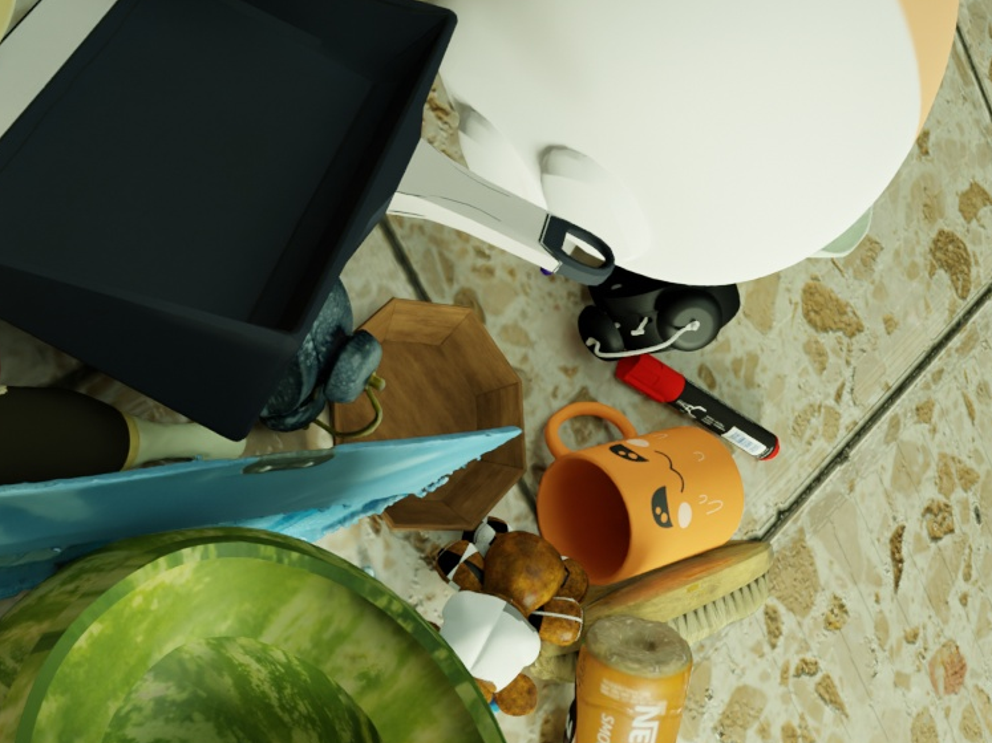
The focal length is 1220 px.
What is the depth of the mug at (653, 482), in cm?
72.4
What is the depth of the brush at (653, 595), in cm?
72.8
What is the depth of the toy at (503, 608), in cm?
64.3
